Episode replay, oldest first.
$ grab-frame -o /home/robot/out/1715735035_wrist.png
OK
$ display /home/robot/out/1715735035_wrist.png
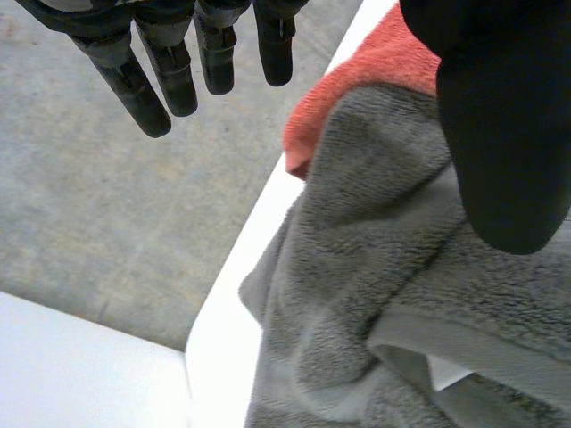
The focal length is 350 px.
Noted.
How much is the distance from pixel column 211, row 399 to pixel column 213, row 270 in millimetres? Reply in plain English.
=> My estimate is 209 mm.
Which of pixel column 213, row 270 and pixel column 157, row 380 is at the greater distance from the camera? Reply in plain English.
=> That's pixel column 213, row 270.
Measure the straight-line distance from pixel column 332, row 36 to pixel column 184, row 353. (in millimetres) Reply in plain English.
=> 593 mm or so.
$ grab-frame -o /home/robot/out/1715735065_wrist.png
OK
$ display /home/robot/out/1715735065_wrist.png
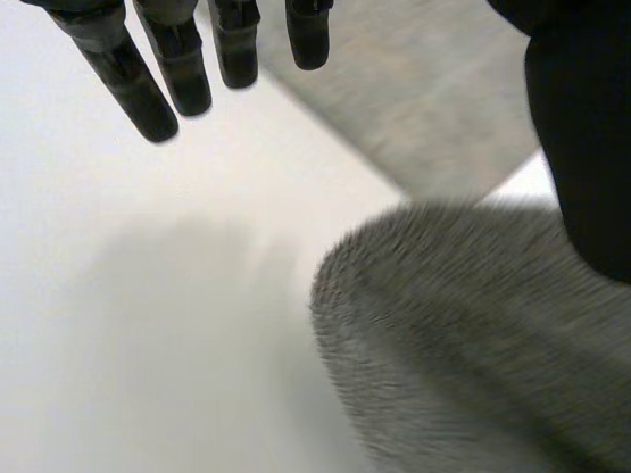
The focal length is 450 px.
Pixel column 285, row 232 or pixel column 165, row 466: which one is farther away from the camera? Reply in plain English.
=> Pixel column 285, row 232.
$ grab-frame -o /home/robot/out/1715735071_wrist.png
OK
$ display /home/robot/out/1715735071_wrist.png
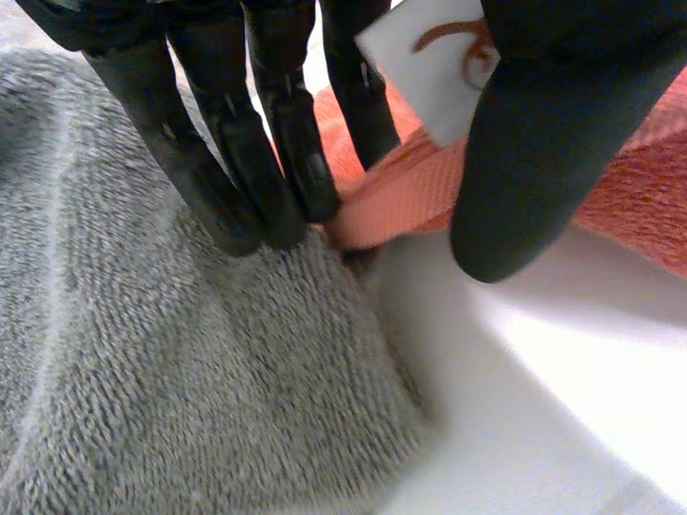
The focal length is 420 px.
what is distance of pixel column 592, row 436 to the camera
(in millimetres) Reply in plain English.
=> About 121 mm.
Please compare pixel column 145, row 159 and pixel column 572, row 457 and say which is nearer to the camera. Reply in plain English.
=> Pixel column 572, row 457, it seems.
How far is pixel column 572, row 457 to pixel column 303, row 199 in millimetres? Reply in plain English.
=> Somewhere around 108 mm.
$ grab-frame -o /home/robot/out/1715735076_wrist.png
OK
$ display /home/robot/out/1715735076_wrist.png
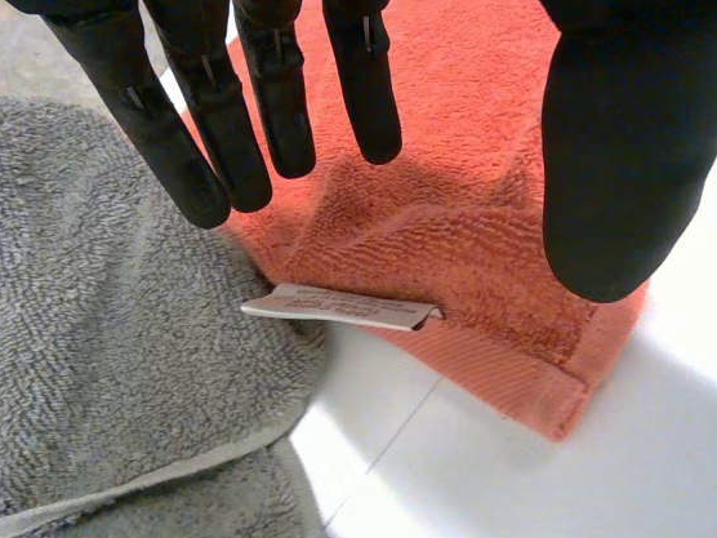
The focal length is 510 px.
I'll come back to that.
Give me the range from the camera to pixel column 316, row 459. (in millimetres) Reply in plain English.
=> Estimated at 161 mm.
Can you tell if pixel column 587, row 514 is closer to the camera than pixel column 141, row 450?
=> yep
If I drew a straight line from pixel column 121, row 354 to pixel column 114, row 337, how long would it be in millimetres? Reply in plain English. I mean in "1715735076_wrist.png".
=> 7 mm or so.
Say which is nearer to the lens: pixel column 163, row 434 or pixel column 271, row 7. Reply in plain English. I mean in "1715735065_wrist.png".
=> It's pixel column 163, row 434.
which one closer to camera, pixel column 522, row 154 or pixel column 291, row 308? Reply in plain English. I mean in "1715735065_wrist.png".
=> It's pixel column 291, row 308.
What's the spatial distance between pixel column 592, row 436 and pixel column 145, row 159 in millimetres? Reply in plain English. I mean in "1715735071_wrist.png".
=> It comes to 169 mm.
